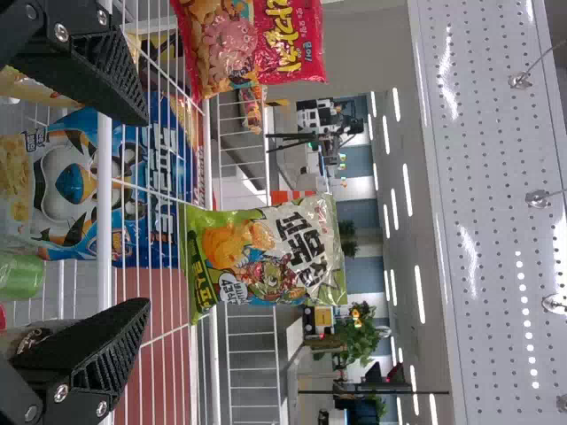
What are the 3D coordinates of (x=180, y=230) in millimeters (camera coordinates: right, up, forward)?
(-151, -29, 494)

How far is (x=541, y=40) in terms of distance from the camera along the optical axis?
20.29 inches

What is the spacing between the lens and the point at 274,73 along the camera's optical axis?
0.551m

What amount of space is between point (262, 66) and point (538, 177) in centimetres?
43.1

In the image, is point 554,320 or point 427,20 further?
point 427,20

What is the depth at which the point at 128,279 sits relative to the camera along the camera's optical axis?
0.494 metres

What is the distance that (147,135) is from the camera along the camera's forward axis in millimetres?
514

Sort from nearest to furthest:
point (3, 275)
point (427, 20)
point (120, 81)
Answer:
point (120, 81) → point (3, 275) → point (427, 20)

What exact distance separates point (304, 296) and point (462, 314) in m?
0.216

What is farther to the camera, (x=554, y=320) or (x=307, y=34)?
(x=307, y=34)

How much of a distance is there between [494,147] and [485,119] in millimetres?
45

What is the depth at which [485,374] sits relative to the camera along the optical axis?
0.455 metres

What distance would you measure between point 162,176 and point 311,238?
0.241 m

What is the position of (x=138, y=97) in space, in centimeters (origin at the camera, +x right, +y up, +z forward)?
(-6.8, 5.1, 15.8)

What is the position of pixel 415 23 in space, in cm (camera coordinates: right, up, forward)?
(20.3, 29.6, 54.7)

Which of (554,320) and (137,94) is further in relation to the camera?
(554,320)

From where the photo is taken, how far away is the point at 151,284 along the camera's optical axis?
49.6 centimetres

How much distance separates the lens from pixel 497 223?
0.479 meters

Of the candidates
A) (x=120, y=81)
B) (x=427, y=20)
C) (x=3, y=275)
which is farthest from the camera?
(x=427, y=20)

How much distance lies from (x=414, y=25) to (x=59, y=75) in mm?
562

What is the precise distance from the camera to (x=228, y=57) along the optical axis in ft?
1.703

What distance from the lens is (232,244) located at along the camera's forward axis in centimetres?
46.4

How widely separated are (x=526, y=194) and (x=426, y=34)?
28.5 centimetres
